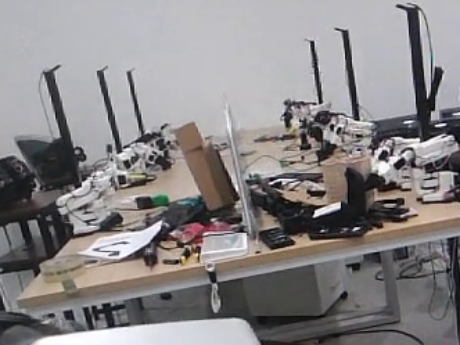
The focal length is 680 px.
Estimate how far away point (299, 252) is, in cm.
172.2
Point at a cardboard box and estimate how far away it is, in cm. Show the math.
Location: (205, 165)
Edges: (187, 125), (224, 205)
Span in pixels = √((224 - 187)² + (205 - 125)²) = 88 px
Real span ≈ 27.2 cm
Distance from the camera = focal length × real span / span in pixels = 680 × 27.2 / 88 = 210.2 cm
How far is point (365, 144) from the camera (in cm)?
288.5
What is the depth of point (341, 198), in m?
2.036
